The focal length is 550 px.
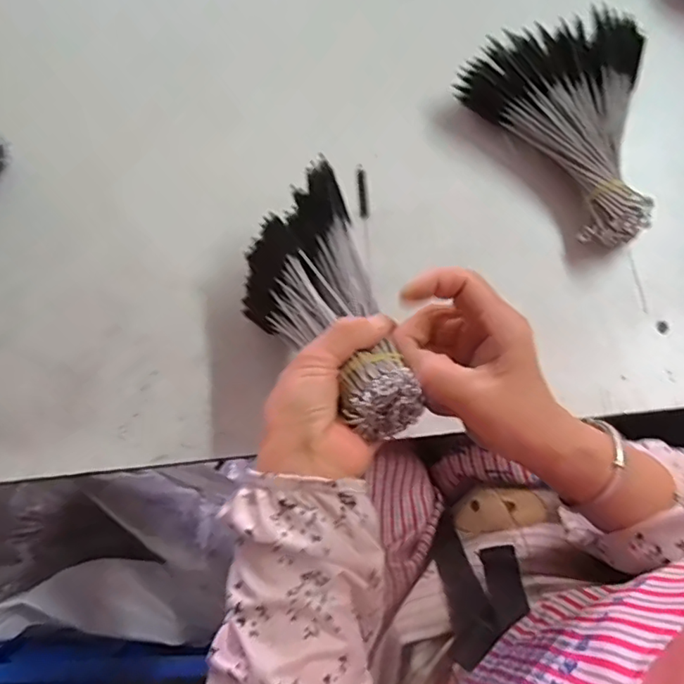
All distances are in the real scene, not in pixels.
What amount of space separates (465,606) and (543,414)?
149mm

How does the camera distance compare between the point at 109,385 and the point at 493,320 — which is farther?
the point at 109,385

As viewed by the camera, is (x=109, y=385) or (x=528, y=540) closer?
(x=528, y=540)

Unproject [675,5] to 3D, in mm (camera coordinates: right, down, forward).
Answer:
(346, -349, 569)

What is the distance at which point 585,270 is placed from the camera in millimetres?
465

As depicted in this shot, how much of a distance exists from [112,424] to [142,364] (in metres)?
0.05

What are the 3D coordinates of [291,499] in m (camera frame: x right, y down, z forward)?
(-0.025, 0.079, 0.275)

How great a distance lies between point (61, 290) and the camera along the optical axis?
481 mm

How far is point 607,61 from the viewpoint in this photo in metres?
0.48

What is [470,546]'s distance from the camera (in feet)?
1.34

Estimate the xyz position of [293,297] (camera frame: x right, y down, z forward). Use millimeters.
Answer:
(-33, -31, 378)

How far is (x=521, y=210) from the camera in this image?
0.49 meters

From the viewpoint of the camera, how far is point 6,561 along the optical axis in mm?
668

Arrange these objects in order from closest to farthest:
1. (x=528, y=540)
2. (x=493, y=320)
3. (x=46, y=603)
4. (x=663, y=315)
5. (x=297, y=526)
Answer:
1. (x=297, y=526)
2. (x=493, y=320)
3. (x=528, y=540)
4. (x=663, y=315)
5. (x=46, y=603)

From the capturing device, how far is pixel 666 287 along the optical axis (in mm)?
457

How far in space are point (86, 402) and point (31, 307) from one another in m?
0.10

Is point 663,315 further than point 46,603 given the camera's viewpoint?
No

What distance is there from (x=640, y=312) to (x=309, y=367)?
0.31 m

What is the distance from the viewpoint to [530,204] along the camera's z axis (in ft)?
1.61

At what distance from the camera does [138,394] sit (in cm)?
45.5

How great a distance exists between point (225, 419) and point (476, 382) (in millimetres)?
220

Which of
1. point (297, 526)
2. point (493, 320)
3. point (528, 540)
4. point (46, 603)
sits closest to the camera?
point (297, 526)

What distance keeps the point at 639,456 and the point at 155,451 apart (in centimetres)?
34.6
